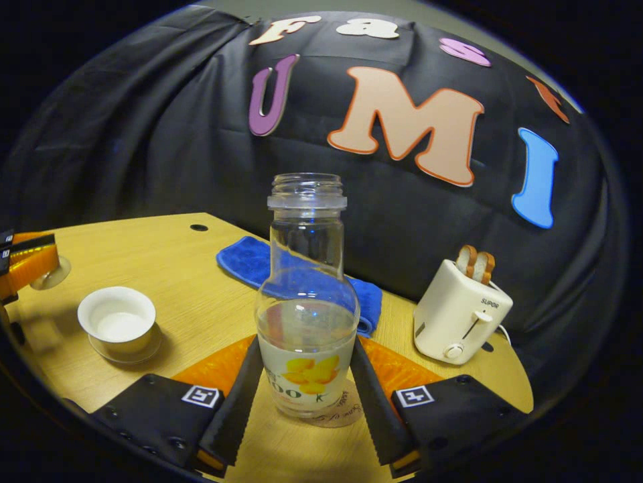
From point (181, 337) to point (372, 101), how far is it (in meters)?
0.667

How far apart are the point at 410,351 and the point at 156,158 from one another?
110.8 centimetres

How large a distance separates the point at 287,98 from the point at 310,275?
2.155 feet

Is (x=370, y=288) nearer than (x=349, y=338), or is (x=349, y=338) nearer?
(x=349, y=338)

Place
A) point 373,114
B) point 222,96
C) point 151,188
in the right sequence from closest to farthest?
point 373,114 < point 222,96 < point 151,188

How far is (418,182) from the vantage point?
0.441 metres

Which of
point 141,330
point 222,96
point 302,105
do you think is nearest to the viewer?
point 141,330

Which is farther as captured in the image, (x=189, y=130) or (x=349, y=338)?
(x=189, y=130)

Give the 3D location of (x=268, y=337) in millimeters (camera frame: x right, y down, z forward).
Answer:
(-28, 58, 100)

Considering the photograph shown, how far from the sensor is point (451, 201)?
0.420 metres

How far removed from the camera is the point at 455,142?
1.234 feet

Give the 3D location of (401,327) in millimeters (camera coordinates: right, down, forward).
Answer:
(168, 198, 383)

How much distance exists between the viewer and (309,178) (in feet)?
0.319

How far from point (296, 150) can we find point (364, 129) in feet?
0.646

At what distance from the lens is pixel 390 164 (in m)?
0.455

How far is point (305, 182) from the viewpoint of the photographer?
0.318 ft

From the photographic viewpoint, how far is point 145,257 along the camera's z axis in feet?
1.092

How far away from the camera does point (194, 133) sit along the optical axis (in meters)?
0.644

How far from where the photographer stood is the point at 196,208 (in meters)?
0.750

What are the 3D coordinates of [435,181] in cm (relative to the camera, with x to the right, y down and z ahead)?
(26.5, -15.9, 42.5)

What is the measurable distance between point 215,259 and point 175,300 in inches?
7.45

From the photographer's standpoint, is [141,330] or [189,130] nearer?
[141,330]

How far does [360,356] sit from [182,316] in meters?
0.254
